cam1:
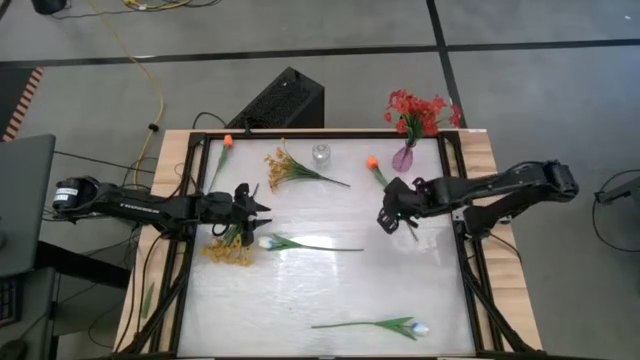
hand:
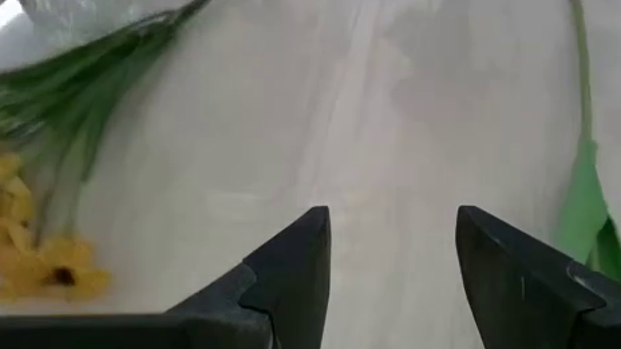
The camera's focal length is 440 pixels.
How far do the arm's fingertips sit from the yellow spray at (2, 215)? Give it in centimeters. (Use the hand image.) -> 16.4 centimeters.
